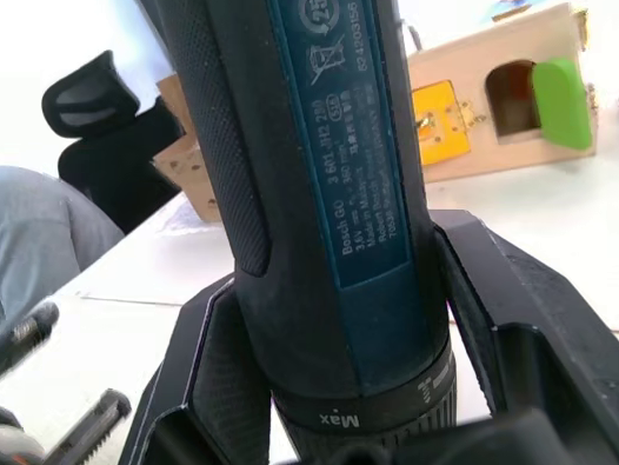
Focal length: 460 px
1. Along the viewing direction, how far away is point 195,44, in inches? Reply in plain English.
The depth of point 195,44 is 2.3 in.
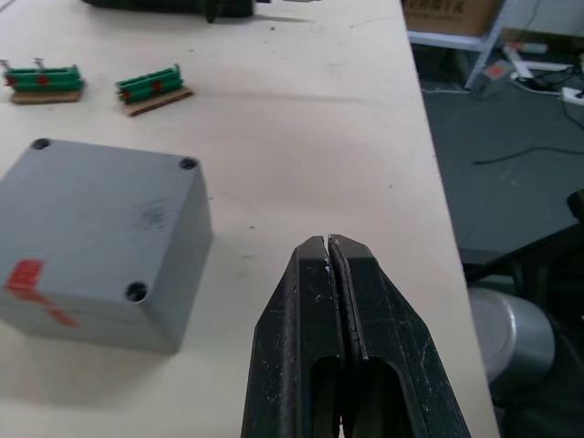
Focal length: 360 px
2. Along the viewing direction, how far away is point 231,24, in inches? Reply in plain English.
The depth of point 231,24 is 13.5 in.
